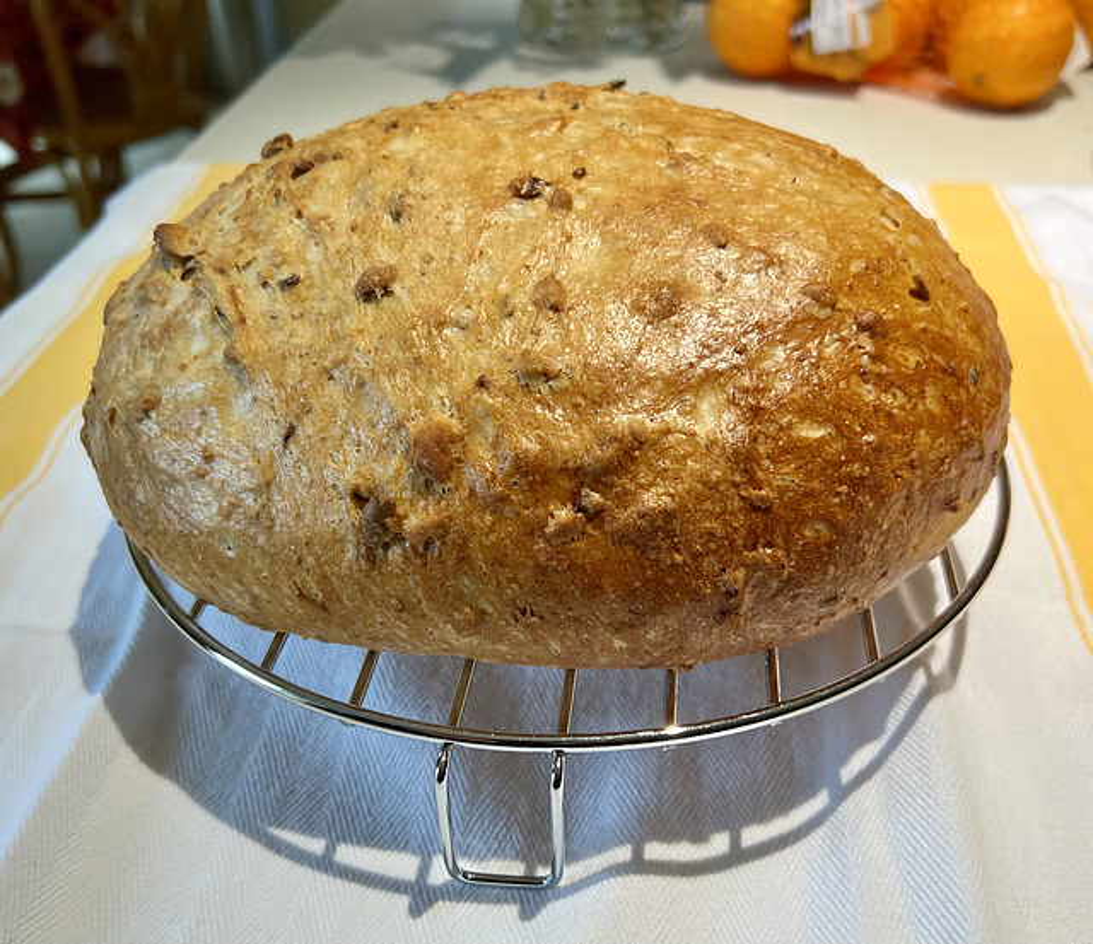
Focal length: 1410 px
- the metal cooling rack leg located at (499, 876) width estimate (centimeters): 3.4
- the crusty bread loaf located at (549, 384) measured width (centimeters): 14.7
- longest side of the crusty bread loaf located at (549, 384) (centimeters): 23.5
